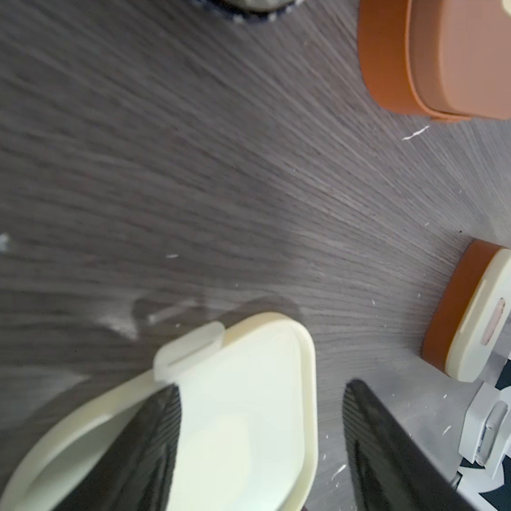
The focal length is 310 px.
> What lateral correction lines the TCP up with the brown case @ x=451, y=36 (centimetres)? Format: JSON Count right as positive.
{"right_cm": 5.8}
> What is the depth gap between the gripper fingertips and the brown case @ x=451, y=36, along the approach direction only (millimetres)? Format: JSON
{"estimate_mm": 42}
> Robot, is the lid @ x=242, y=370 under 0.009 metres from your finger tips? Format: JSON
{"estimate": false}
